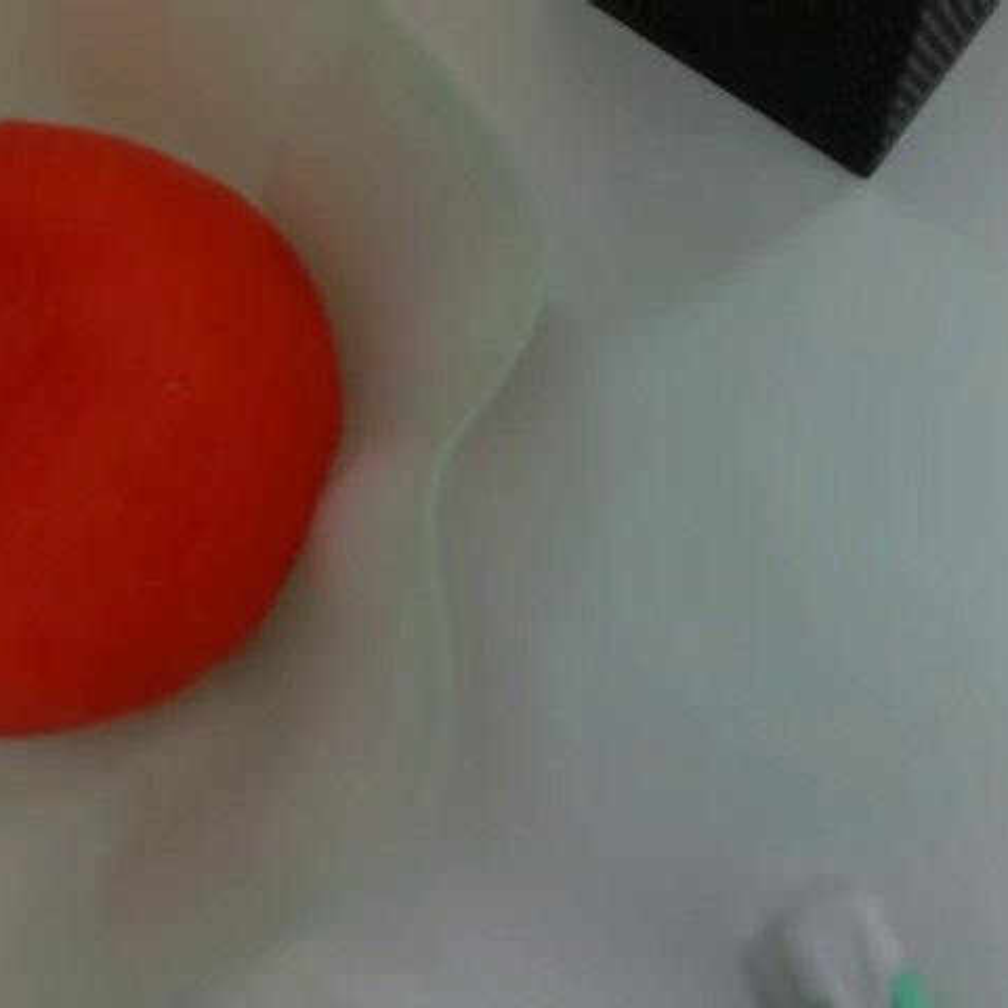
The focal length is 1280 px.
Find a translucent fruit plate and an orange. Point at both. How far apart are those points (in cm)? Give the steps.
Translucent fruit plate: pixel (387, 484), depth ≈ 16.1 cm
Orange: pixel (108, 421), depth ≈ 16.4 cm
Offset in the image plane ≈ 3.7 cm
Depth offset = 16.4 − 16.1 = 0.3 cm
Distance = √(offset in the image plane² + depth offset²) = √(3.7² + 0.3²) = 3.7 cm
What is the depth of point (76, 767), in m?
0.203
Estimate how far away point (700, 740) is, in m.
0.204
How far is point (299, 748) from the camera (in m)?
0.183
